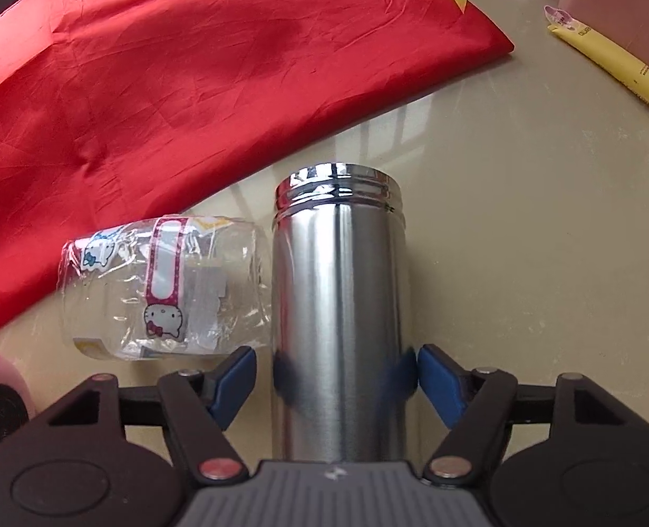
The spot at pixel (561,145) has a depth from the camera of 23.6 cm.
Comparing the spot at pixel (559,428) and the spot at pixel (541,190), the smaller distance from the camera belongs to the spot at pixel (559,428).
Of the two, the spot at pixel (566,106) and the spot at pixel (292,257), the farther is the spot at pixel (566,106).
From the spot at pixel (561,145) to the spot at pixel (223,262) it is 23.9 cm.
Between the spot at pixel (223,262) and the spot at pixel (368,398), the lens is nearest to the spot at pixel (368,398).
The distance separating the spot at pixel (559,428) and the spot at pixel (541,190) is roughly 20.0 cm.
